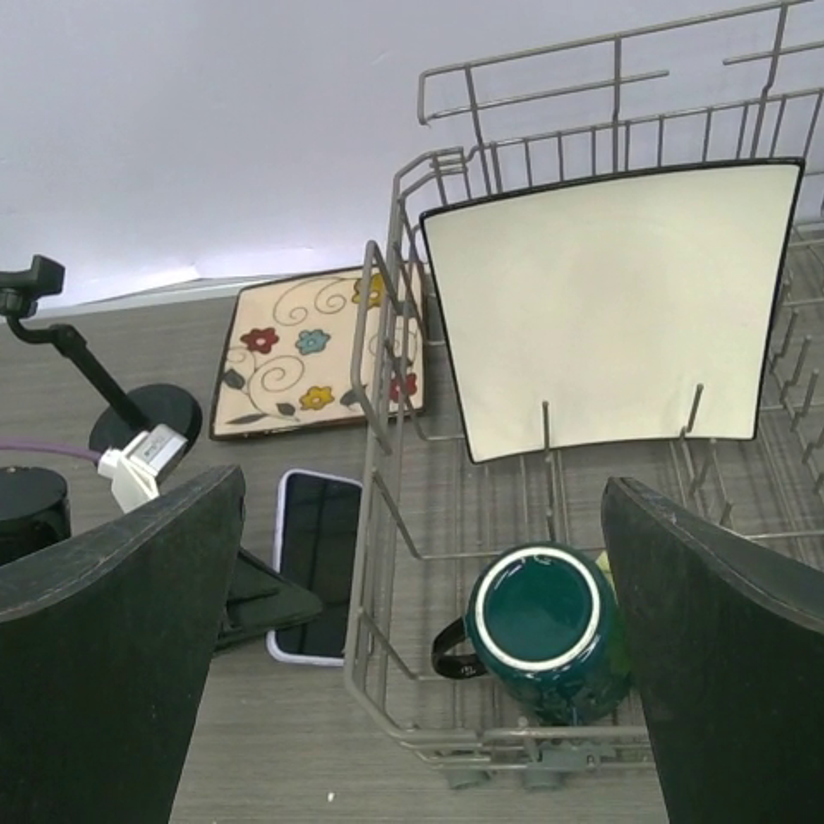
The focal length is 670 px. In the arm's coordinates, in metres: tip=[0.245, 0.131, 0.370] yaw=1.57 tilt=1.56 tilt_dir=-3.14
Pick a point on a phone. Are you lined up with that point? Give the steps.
Phone: at (321, 538)
Where the gripper would land, going straight down: (524, 747)
Gap right in the picture ~ -0.163 m
Gap up in the picture ~ 0.189 m
Picture right, in the arm's axes = (cos(yaw), sin(yaw)) = (cos(1.57), sin(1.57)) = (0.001, 1.000)
Picture up, in the arm's axes = (-sin(yaw), cos(yaw)) = (-1.000, 0.001)
Move = gap right * picture right + gap up * picture up = -0.163 * (0.001, 1.000) + 0.189 * (-1.000, 0.001) = (-0.189, -0.163) m
New position = tip + move = (0.245, 0.131) + (-0.189, -0.163) = (0.056, -0.032) m
Length of the move = sqrt((-0.189)**2 + (-0.163)**2) = 0.250 m
Lined up (within 0.02 m)? 0.250 >= 0.02, so no
